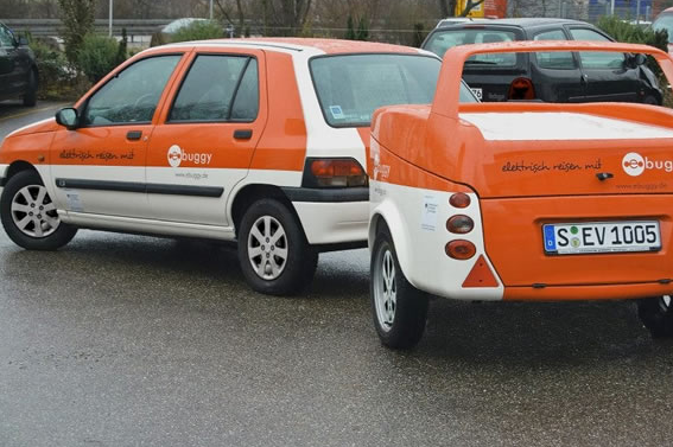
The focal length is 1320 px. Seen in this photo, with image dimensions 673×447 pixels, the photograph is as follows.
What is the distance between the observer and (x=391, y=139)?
22.8ft

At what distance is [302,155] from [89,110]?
227cm

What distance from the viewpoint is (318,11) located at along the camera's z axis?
3601 centimetres

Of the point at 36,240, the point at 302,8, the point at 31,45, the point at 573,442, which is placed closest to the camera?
the point at 573,442

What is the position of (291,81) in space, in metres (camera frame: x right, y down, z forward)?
(-0.29, -0.91, 8.41)

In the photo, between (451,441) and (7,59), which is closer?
(451,441)

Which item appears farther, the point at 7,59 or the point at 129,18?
the point at 129,18

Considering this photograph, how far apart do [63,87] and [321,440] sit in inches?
883

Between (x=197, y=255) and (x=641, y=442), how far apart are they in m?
5.33

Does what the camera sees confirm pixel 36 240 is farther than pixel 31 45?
No

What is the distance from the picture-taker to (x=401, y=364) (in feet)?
21.8

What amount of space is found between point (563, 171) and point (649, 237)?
54 centimetres

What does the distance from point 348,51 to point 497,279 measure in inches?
118

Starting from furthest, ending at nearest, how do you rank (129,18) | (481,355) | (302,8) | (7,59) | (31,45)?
(129,18), (302,8), (31,45), (7,59), (481,355)

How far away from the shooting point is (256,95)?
8.58 m

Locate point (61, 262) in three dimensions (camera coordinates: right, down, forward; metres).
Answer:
(-2.02, 0.29, 9.71)

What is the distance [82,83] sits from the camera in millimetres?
26690

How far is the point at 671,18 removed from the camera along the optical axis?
2346cm

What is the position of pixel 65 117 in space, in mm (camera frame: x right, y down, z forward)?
(-1961, -765, 9594)

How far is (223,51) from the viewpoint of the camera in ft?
29.5

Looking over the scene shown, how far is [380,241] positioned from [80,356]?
66.4 inches

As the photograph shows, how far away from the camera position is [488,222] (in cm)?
608

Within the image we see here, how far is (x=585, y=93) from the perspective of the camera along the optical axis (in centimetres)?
1609
